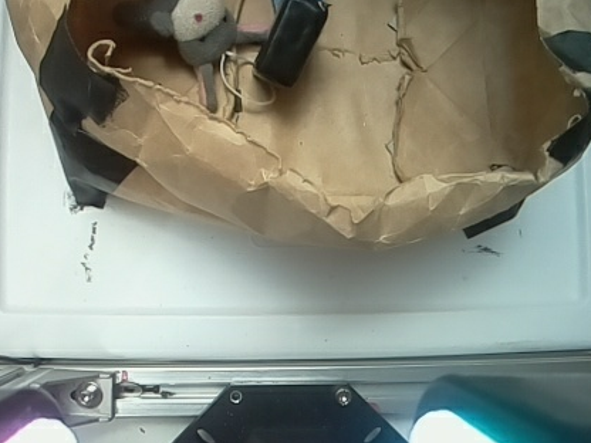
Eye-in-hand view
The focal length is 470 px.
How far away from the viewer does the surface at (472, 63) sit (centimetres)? ~30.5 cm
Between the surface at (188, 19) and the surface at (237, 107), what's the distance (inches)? ~2.3 in
